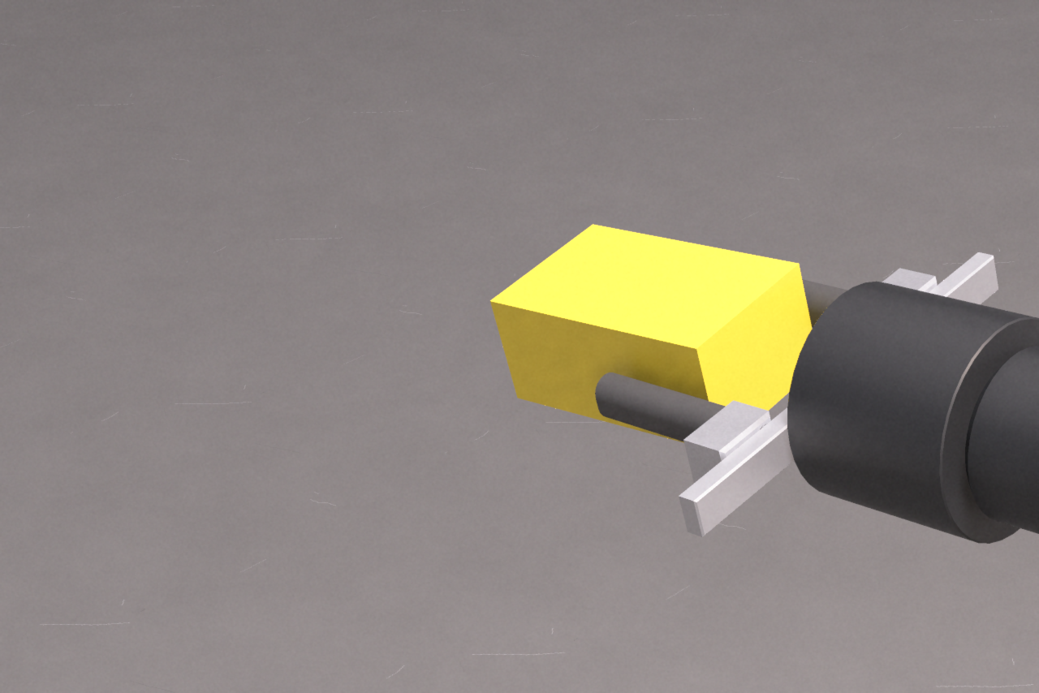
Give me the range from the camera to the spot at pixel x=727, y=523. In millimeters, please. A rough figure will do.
From where the picture was taken, the spot at pixel x=727, y=523 is about 1040 millimeters away.
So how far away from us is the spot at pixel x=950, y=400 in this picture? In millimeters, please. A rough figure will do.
Relative to the camera, the spot at pixel x=950, y=400 sits at a depth of 529 millimeters.
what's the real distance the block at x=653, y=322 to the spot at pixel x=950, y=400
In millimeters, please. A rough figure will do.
distance from the block at x=653, y=322 to the spot at pixel x=950, y=400 is roughly 103 millimeters
